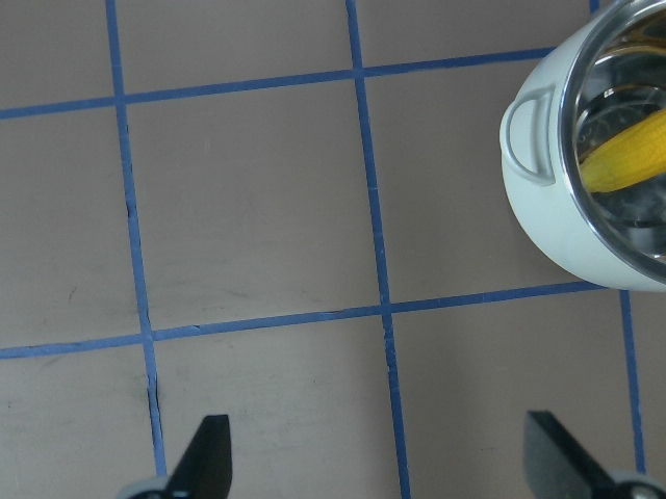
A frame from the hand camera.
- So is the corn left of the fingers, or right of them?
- right
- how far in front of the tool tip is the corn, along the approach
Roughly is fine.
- around 24 cm
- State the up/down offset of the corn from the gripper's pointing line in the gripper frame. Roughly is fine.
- up 11 cm
